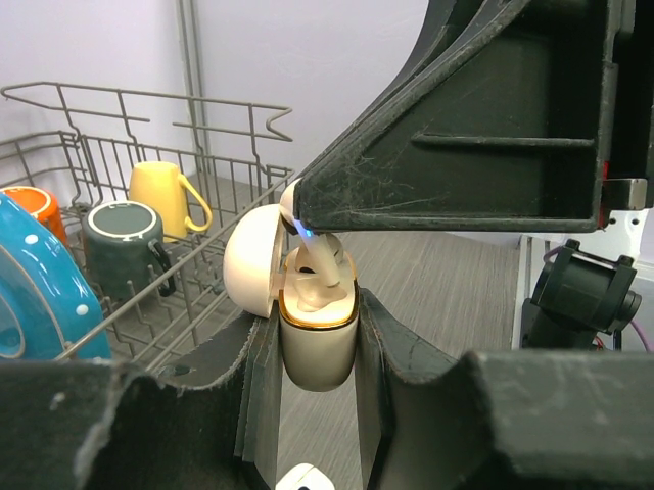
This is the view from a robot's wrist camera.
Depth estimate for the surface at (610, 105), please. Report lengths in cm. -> around 10.8 cm
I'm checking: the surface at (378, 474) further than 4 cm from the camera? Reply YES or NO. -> YES
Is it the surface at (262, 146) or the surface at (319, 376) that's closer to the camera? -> the surface at (319, 376)
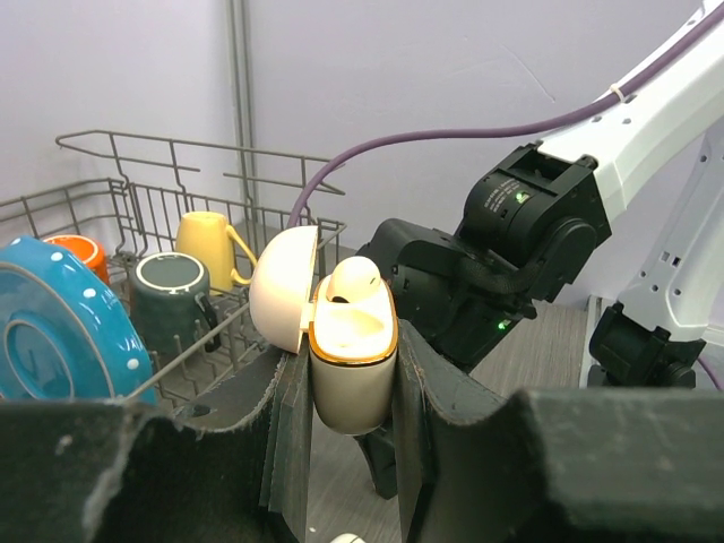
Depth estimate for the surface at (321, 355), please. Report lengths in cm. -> around 10.3 cm
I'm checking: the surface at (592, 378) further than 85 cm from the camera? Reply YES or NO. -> NO
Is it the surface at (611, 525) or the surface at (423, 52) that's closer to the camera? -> the surface at (611, 525)
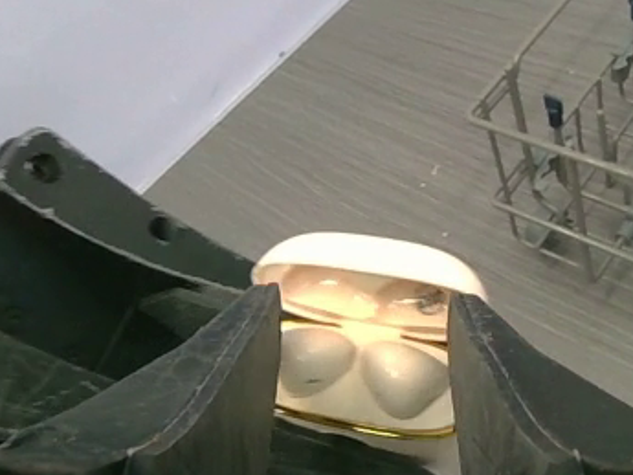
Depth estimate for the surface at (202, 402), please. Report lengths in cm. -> around 9.2 cm
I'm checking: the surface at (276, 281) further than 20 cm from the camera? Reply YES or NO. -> NO
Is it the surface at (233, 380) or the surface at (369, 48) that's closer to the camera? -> the surface at (233, 380)
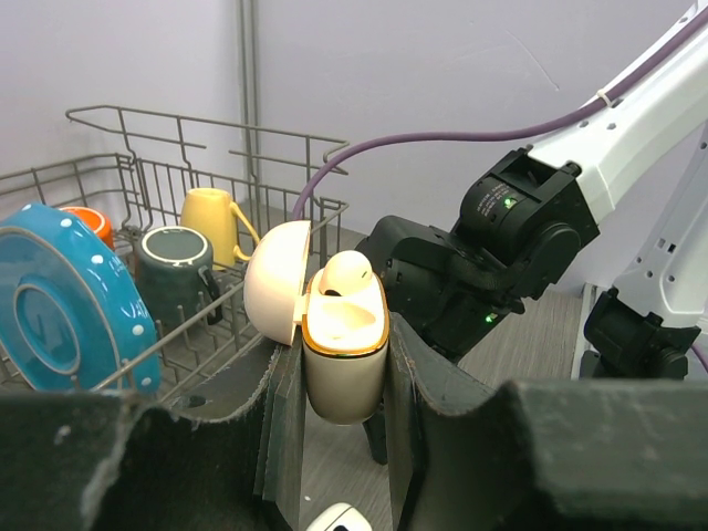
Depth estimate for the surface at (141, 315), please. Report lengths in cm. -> around 31.4 cm
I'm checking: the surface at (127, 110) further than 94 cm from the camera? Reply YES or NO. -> NO
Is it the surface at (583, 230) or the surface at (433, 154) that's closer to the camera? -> the surface at (583, 230)
